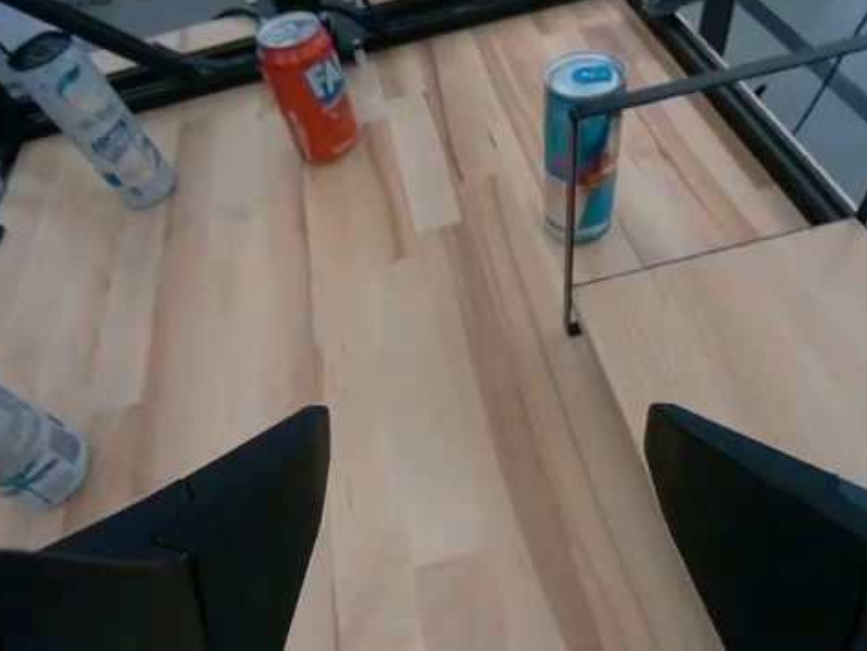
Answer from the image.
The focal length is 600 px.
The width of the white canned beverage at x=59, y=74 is 0.052 meters.
